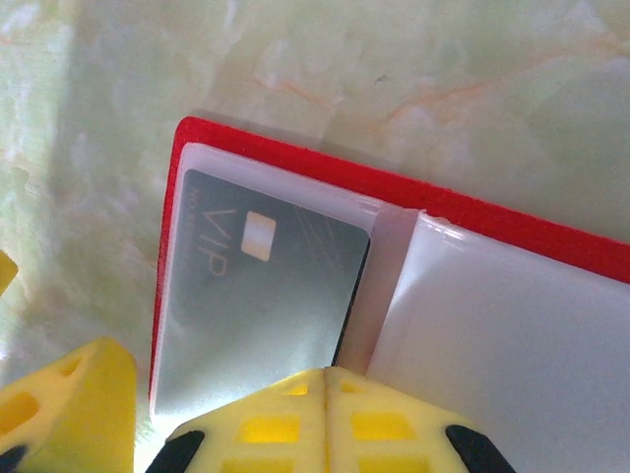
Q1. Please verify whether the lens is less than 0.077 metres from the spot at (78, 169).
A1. no

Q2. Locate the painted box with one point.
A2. painted box not visible

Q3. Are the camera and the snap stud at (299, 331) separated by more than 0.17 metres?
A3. not visible

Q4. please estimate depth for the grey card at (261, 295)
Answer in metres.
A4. 0.100

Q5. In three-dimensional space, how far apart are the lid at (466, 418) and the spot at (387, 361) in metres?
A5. not in the image

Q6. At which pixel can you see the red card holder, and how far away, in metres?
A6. (294, 163), 0.095 metres

